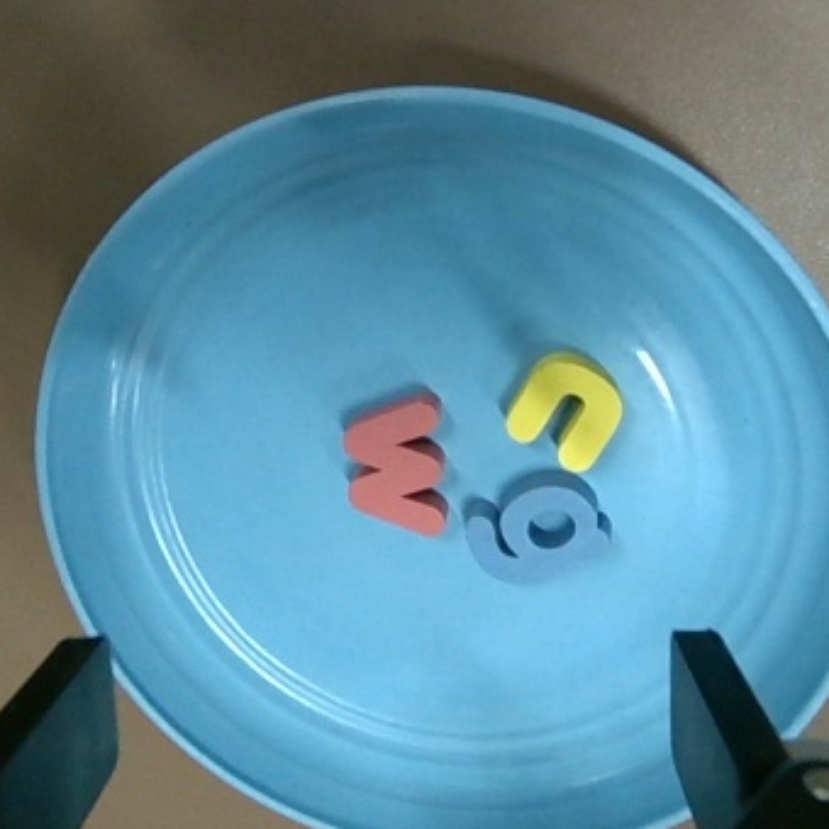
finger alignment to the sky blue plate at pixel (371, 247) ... Left 8 millimetres, up 65 millimetres.
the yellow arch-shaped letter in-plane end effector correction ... Right 36 millimetres, up 36 millimetres.
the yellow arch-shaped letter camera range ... 218 millimetres.
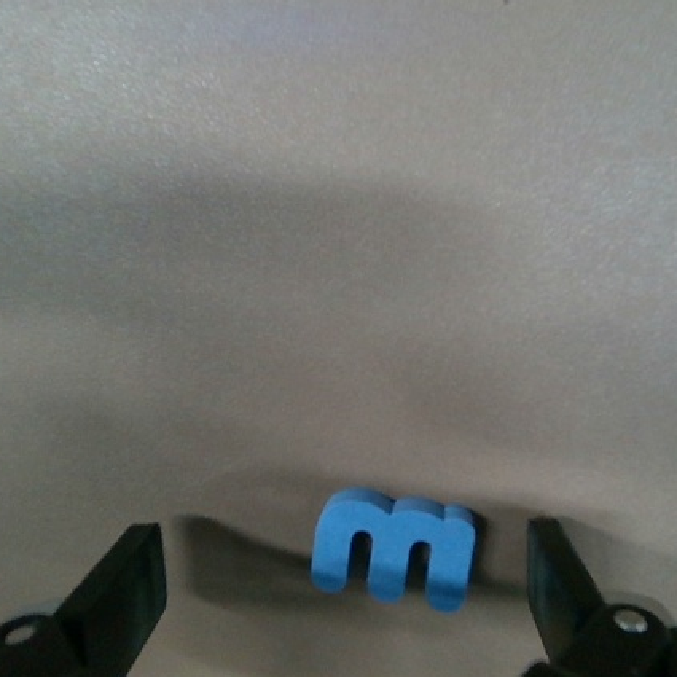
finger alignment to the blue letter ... Right 14 millimetres, up 12 millimetres.
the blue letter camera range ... 142 millimetres.
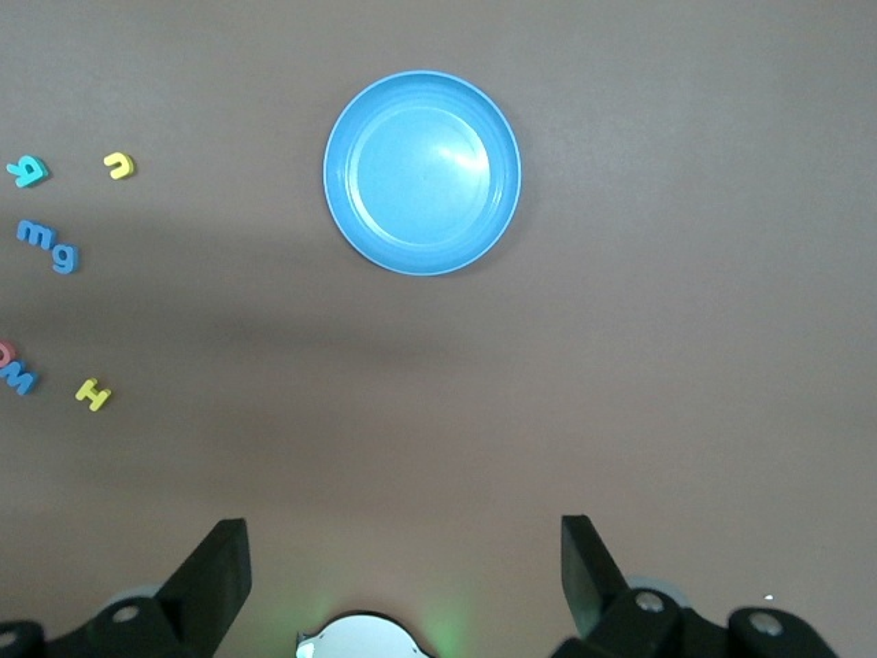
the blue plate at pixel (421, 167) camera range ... 541 millimetres.
